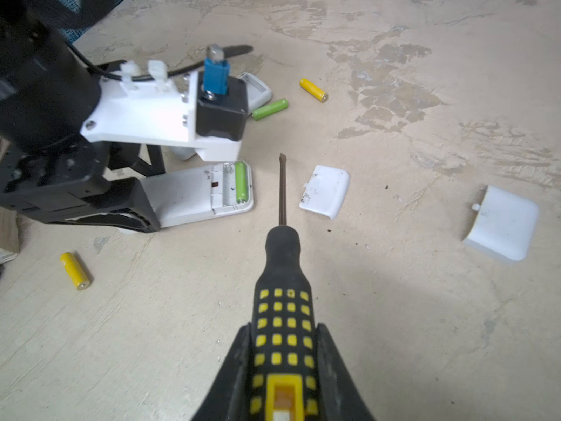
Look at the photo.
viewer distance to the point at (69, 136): 0.134 m
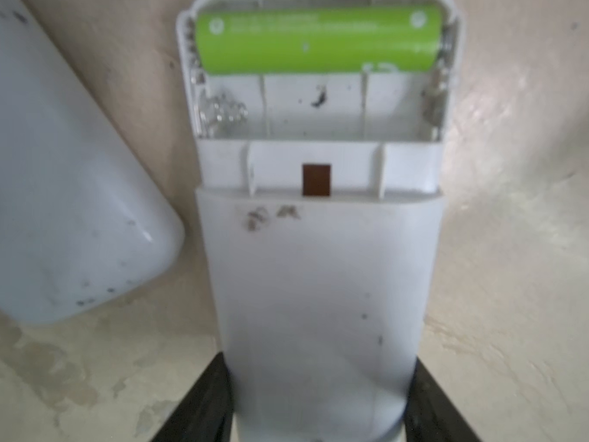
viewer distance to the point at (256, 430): 0.091 m
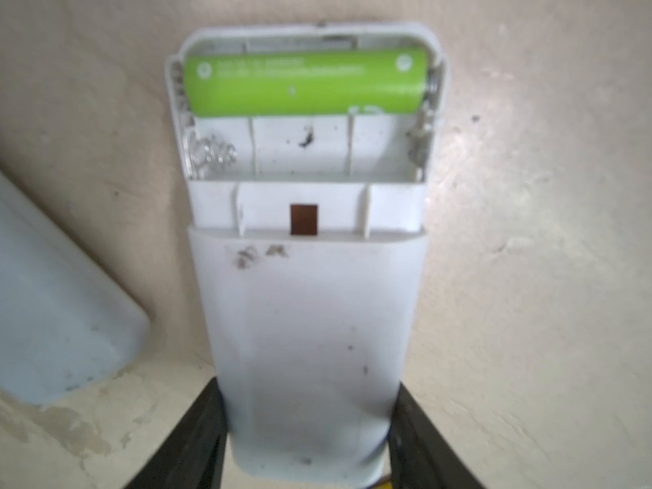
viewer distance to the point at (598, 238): 0.086 m
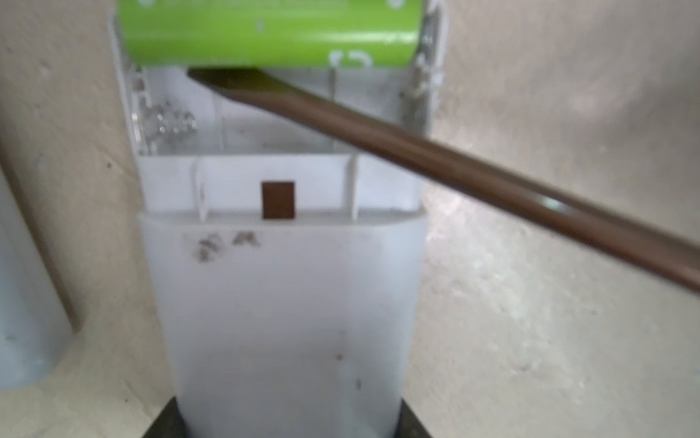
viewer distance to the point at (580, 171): 0.078 m
